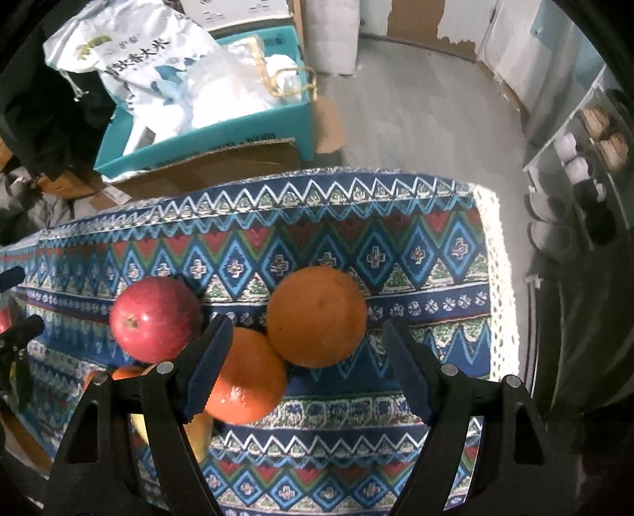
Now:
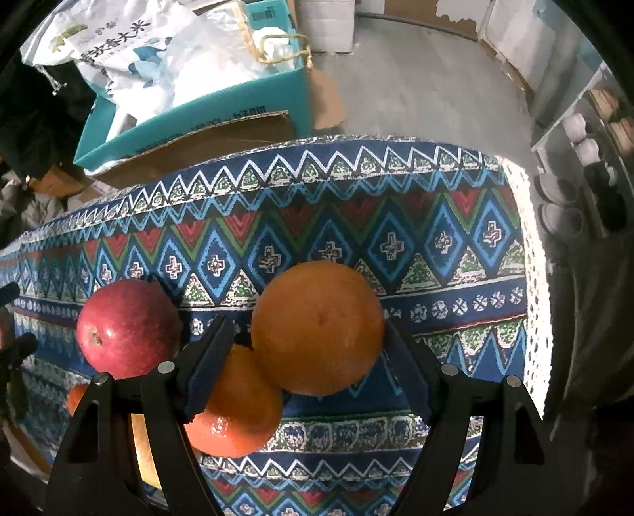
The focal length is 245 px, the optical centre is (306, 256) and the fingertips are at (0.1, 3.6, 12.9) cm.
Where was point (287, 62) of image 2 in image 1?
[296, 96]
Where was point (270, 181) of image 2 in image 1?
[282, 204]
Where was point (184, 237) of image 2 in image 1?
[209, 244]
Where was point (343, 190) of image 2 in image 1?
[339, 213]
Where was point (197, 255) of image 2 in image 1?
[219, 259]
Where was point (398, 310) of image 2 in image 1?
[380, 308]
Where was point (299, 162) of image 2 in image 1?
[305, 189]
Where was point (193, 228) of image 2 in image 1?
[217, 237]
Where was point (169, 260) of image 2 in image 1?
[195, 263]
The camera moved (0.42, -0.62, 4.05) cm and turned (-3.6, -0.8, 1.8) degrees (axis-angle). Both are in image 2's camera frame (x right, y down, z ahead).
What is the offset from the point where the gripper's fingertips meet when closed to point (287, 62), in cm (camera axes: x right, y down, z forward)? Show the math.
Same point in image 1: (296, 96)
Lens distortion: too large to triangulate
Depth by eye: about 19.6 cm
Right of the camera: about -2.0 cm
Down from the camera: about -20.2 cm
Offset = (right, down, depth) - fingertips = (-2.0, -20.2, 19.6) - (0.1, 3.6, 12.9) = (-2.1, -23.8, 6.7) cm
Between the fingers? no
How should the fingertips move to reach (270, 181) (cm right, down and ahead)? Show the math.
Same point in image 1: (282, 204)
Lens distortion: small
Corrected for the turn = (282, 204) rotated by (3.6, 0.8, -1.8) degrees = (283, 188)
Disparity in x = 283 - 270 = 13 px
Pixels from centre = 283 - 306 = -23 px
Depth = (focal length * move right - pixels from centre * move ahead) / disparity = (245 * 0.42 - (-23) * 4.05) / 13 = (102.9 - (-93.15)) / 13 = 196.05 / 13 = 15.1 cm
Right of the camera: about -2.3 cm
Down from the camera: about -4.8 cm
Offset = (right, down, depth) - fingertips = (-2.3, -4.8, 15.1) - (0.1, 3.6, 12.9) = (-2.4, -8.4, 2.2) cm
Between the fingers? no
